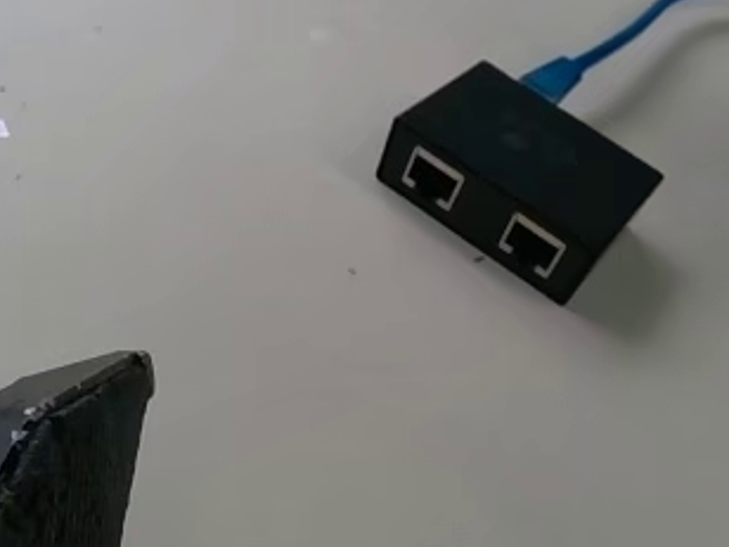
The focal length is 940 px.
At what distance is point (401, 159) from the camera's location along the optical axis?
24.4 centimetres

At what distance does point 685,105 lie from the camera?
32.0 centimetres

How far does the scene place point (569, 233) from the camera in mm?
227

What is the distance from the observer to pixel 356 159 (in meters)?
0.257

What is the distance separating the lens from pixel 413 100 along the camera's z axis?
0.282m

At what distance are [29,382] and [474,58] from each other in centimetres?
24.2

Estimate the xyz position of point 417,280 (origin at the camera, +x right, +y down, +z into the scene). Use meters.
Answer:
(0.013, 0.002, 0.232)

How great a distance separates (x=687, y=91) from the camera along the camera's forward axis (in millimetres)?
326

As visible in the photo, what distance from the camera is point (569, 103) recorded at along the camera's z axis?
30.5 centimetres

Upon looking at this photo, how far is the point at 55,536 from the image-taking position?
0.243 ft

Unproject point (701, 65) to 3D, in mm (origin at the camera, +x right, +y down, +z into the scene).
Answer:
(123, -76, 340)

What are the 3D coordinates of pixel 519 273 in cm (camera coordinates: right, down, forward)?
(4.0, 0.0, 24.1)

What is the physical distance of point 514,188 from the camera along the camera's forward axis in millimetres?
231
